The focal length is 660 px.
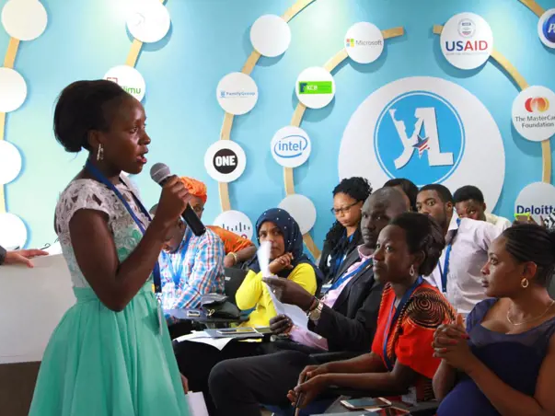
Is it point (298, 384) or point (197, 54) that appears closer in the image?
point (298, 384)

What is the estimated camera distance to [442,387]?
1947mm

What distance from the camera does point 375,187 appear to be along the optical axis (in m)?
5.70

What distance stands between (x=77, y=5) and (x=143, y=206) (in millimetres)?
4323

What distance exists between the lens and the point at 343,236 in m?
4.12

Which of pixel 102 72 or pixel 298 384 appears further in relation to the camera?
pixel 102 72

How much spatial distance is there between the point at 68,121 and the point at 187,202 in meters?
0.35

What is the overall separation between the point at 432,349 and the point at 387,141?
379 centimetres

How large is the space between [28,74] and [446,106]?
354 centimetres

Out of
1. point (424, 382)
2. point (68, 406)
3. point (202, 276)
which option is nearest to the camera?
point (68, 406)

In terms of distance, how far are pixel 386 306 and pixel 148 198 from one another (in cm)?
343

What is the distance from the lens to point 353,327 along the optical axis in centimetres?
257

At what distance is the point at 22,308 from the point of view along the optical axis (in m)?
2.24

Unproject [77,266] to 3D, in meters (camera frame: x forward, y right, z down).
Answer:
(1.55, -0.47, 0.14)

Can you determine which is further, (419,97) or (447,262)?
(419,97)

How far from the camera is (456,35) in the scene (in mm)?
5715

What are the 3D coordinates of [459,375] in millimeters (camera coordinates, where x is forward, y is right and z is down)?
(1956, 543, 498)

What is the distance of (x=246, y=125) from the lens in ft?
18.5

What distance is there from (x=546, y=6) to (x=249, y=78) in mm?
2716

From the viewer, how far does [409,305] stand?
2.19 metres

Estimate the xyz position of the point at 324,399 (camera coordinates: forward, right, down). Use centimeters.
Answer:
(244, 17, 71)

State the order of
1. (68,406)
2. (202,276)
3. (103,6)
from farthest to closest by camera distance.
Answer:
(103,6) > (202,276) > (68,406)

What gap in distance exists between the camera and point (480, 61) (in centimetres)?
576
